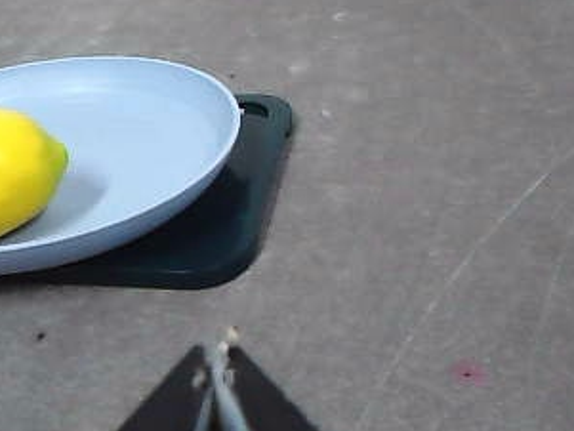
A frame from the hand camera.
Along the viewing direction, how far away is point column 96, row 414? Roughly is fine.
30 centimetres.
Give me the difference in range between the plate at column 143, row 126 and the flat black tray at column 227, row 224, the first being farther. Roughly is fine.
7 centimetres.
Of point column 346, row 126 and point column 264, row 229, which lies nearer to the camera?
Point column 264, row 229.
Identify the one closer to the camera: point column 399, row 16 or the grey table at column 542, row 245.
The grey table at column 542, row 245.
Need to know if point column 121, row 296 is further from the camera than point column 424, row 73. Write 1 for yes and 0 for no.
0
